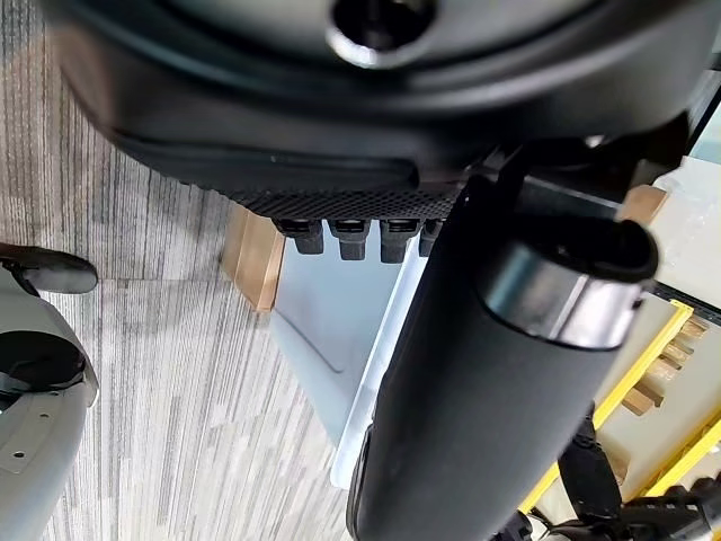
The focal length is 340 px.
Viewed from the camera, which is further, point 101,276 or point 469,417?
point 101,276

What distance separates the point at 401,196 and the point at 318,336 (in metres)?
0.396

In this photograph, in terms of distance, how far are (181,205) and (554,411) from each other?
0.654 metres

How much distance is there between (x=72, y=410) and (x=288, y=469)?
3.417 ft

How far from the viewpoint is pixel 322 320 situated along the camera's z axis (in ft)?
1.439

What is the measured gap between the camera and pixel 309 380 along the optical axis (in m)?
0.476

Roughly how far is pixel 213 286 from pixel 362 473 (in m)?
0.676

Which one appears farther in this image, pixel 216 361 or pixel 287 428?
pixel 287 428

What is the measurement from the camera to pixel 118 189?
517mm

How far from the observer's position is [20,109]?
416 millimetres

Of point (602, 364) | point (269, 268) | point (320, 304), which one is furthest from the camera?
point (269, 268)

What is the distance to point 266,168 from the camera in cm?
5.3

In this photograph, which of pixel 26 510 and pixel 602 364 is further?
pixel 26 510

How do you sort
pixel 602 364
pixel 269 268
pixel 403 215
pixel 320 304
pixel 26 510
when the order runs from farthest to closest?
1. pixel 269 268
2. pixel 320 304
3. pixel 26 510
4. pixel 403 215
5. pixel 602 364

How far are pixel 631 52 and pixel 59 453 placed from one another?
0.374 m

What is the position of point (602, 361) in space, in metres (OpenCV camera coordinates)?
(0.035, 0.012, 0.054)

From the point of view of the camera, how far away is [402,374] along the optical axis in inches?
2.79

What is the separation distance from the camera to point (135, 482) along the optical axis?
80.6 centimetres

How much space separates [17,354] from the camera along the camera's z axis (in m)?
0.292

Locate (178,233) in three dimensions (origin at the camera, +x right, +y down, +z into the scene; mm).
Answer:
(-351, -95, 596)

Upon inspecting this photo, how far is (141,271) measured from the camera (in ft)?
1.940

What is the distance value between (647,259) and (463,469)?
49mm

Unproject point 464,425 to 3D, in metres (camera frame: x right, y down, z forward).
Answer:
(0.016, 0.025, 0.062)
